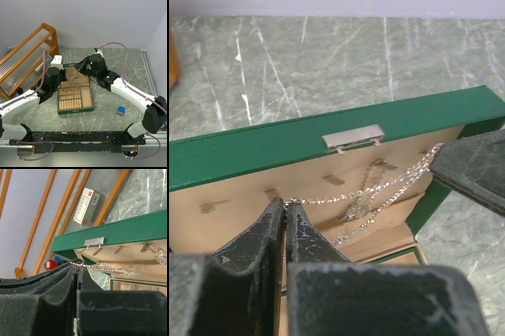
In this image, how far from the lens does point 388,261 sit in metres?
0.309

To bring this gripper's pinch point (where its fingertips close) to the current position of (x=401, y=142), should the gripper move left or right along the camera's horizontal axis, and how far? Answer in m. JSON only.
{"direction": "right", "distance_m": 0.067}

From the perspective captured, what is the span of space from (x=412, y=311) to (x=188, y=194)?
151mm

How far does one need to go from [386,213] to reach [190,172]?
19.6 centimetres

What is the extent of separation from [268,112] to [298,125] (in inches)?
10.76

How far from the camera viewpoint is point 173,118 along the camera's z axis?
1.213ft

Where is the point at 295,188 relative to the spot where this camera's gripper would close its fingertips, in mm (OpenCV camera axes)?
(-3, -5, 50)

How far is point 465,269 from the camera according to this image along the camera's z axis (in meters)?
0.395

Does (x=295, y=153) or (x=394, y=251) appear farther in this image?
(x=394, y=251)

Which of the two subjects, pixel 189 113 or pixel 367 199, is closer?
pixel 367 199

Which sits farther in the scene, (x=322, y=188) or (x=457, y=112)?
(x=322, y=188)

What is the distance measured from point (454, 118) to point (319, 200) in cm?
10.3

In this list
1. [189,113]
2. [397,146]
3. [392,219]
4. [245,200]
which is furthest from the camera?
[189,113]

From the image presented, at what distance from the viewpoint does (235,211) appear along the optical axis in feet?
0.610

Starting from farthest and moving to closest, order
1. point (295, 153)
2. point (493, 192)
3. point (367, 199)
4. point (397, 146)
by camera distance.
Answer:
point (367, 199)
point (397, 146)
point (295, 153)
point (493, 192)

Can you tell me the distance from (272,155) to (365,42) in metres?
0.445

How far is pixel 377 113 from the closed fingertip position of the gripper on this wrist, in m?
0.072

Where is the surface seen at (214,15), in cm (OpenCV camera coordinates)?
(-19.6, -24.5, 46.4)

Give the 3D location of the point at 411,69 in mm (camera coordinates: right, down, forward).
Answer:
(124, -166, 527)

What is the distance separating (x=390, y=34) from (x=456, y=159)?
49.6 cm

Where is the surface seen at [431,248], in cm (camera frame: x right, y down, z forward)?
(11.7, 10.2, 39.4)

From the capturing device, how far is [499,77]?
0.579 m

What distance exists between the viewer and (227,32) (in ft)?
1.491

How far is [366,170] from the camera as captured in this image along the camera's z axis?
8.65 inches

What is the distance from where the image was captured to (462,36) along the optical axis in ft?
1.983

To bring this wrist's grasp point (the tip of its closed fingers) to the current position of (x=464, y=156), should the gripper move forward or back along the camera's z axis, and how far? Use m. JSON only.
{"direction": "back", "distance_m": 0.032}

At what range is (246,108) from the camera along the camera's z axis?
0.406m
